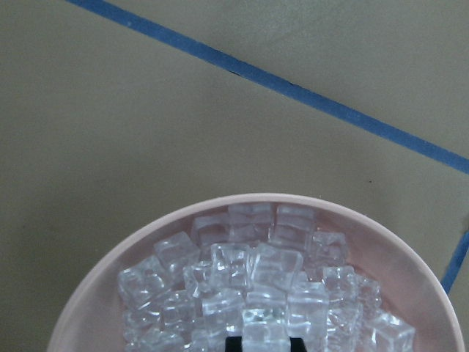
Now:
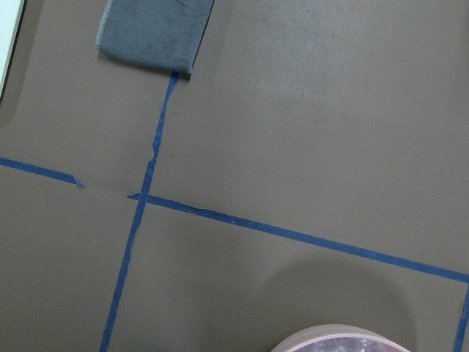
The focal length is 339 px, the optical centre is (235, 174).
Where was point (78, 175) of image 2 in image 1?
out of view
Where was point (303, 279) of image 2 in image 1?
[237, 139]
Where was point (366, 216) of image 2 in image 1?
[356, 51]
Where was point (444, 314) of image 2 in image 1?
[443, 222]
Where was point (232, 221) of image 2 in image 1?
[129, 23]
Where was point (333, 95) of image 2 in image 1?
out of view
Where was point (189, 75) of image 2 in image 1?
out of view
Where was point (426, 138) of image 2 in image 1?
out of view
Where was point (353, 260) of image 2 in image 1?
[322, 120]
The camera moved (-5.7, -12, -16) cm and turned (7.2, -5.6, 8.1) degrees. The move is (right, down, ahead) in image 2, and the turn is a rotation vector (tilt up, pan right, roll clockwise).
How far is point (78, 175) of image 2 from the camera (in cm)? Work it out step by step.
Match in image 1: out of view, so can't triangulate
Depth by eye ≈ 41.6 cm
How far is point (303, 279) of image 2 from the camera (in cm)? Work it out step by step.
Match in image 1: (237, 139)
Lens distortion: small
With the camera's turn undone = (237, 139) rotated by (-7.2, 5.6, -8.1) degrees = (268, 179)
Shift in y = 179 - 279 = -100 px
Pixels from centre = 179 - 174 = 5 px
Depth = (focal length × move down - pixels from centre × move ahead) / shift = (339 × (-12) - 5 × (-16)) / (-100) = (-4068 - (-80)) / (-100) = -3988 / (-100) = 39.9 cm
